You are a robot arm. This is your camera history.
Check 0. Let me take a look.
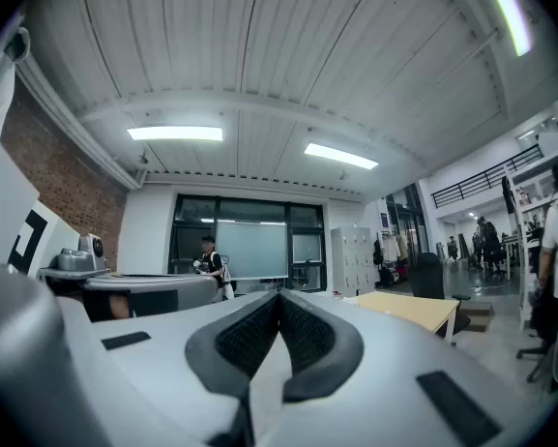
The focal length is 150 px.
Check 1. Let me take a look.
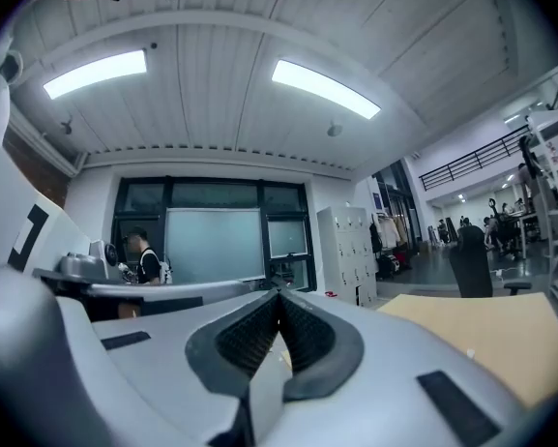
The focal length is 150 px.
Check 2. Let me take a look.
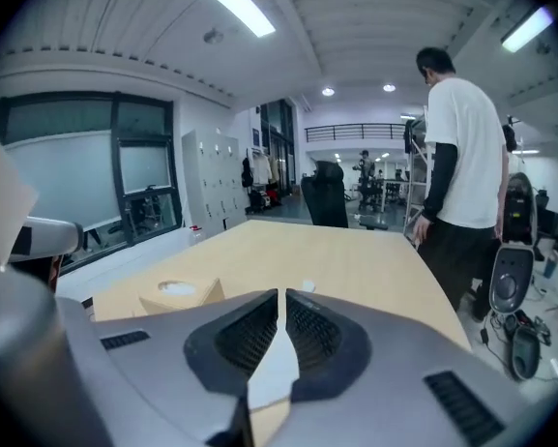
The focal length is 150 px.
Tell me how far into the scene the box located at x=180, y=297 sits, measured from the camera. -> Approximately 0.8 ft.
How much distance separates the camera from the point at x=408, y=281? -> Approximately 1.1 ft.
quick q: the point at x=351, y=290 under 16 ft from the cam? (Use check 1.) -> Yes.
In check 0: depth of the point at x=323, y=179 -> Approximately 10.0 ft.
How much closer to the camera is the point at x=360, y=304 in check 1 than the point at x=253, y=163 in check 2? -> 3.6 ft.
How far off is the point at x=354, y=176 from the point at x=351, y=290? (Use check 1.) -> Approximately 8.1 ft.
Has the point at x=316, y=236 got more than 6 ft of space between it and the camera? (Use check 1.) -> Yes.
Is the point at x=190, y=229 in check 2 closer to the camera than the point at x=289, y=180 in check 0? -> Yes.
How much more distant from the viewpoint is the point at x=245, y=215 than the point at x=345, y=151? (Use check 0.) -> Approximately 5.4 ft.
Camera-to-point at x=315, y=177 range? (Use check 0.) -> Approximately 9.7 ft.
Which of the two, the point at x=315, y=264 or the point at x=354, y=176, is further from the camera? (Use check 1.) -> The point at x=354, y=176.
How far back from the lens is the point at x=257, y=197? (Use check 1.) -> Approximately 8.8 ft.
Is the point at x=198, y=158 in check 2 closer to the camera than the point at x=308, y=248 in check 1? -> Yes.
